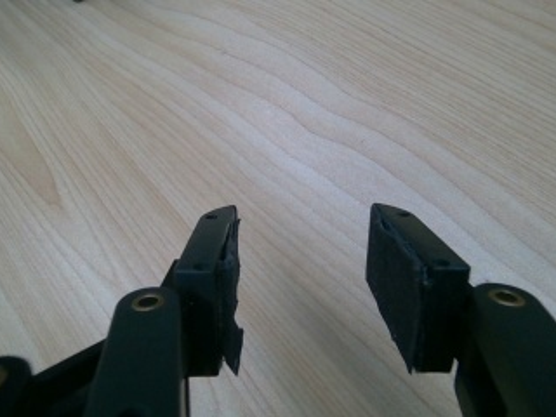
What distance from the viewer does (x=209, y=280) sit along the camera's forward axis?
0.07 metres

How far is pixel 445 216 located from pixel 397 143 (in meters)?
0.04

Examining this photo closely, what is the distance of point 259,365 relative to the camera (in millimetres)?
135

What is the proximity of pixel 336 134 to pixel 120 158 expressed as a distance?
0.10 m

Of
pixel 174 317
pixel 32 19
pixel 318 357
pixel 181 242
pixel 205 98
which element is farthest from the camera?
pixel 32 19

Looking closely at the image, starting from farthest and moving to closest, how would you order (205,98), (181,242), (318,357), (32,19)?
(32,19) → (205,98) → (181,242) → (318,357)

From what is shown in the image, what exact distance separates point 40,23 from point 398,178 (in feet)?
0.76

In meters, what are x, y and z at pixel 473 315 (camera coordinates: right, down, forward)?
(0.035, 0.019, 0.067)

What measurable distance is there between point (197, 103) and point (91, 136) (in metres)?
0.06

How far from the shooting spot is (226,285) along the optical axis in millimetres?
77

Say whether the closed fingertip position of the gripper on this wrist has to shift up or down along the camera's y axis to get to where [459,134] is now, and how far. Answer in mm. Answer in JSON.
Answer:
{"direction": "up", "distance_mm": 39}

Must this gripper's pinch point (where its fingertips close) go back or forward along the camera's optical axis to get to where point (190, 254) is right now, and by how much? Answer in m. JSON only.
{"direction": "back", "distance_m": 0.036}

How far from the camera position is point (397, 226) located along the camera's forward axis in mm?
85

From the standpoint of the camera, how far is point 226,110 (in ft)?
0.60

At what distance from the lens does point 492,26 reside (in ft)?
0.62

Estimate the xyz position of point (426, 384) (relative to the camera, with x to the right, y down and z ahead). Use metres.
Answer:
(0.050, 0.060, 0.127)

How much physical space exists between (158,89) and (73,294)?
108mm

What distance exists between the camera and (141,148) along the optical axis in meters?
0.18

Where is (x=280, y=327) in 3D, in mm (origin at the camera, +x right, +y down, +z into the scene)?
(1, 44, 140)

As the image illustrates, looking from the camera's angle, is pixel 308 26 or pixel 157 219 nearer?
pixel 157 219

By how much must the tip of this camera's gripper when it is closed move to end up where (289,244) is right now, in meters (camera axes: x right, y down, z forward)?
(-0.003, 0.008, 0.040)

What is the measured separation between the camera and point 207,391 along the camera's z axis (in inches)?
5.26

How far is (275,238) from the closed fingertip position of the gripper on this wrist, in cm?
4.3

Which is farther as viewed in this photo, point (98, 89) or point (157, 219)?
point (98, 89)

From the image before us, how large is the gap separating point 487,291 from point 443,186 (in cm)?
9.5

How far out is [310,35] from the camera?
19.9 centimetres

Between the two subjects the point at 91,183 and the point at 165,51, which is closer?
the point at 91,183
